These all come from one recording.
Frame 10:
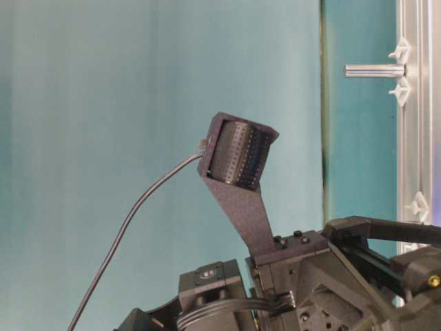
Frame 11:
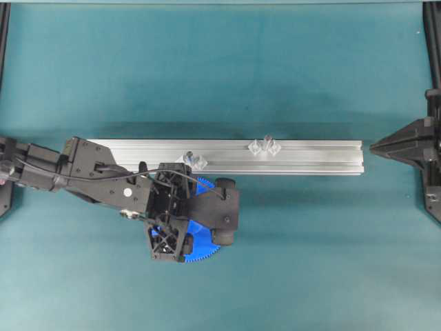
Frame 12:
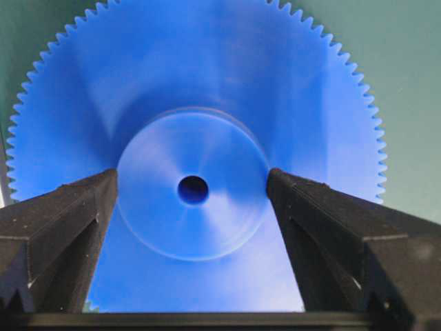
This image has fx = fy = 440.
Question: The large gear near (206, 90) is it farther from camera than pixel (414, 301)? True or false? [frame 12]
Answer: true

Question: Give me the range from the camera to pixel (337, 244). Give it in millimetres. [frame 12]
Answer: 106 mm

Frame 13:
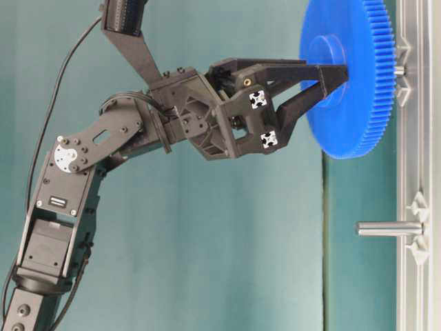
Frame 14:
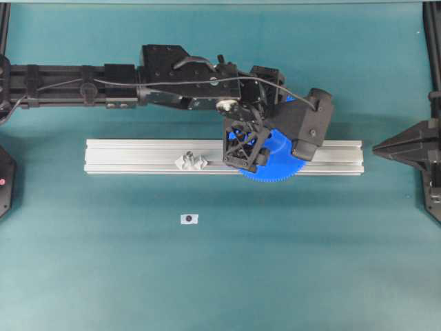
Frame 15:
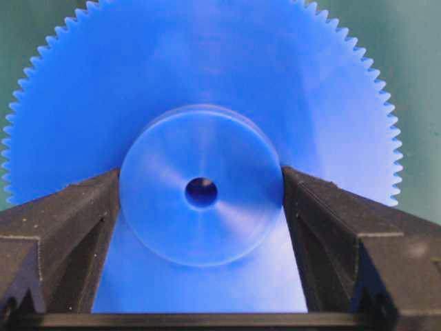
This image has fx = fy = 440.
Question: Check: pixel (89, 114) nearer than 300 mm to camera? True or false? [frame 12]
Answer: true

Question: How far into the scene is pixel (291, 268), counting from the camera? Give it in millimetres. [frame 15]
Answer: 187 mm

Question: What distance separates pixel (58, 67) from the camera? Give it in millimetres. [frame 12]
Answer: 175 mm

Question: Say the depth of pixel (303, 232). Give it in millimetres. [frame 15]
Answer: 137 mm

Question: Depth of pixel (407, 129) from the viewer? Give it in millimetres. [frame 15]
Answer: 225 mm

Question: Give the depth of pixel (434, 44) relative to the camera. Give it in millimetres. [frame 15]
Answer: 213 mm

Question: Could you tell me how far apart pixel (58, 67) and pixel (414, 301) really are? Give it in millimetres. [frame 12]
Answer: 150 mm

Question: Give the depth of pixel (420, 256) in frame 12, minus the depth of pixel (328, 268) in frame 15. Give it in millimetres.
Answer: -39 mm

